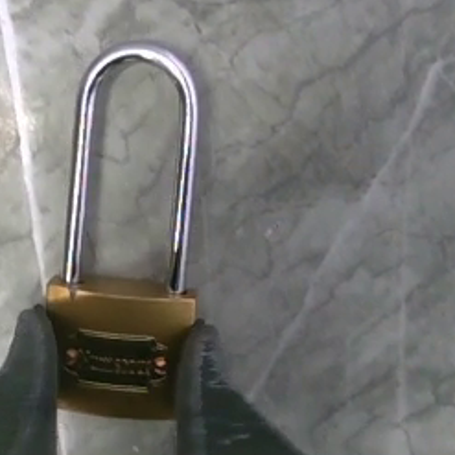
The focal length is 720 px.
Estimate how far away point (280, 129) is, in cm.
14.6
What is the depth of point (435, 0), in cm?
14.0
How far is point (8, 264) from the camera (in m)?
0.151
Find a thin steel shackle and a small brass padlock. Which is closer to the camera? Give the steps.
Thin steel shackle: pixel (118, 58), depth ≈ 14.2 cm
Small brass padlock: pixel (109, 376), depth ≈ 10.9 cm
Depths: 10.9 < 14.2
Answer: small brass padlock
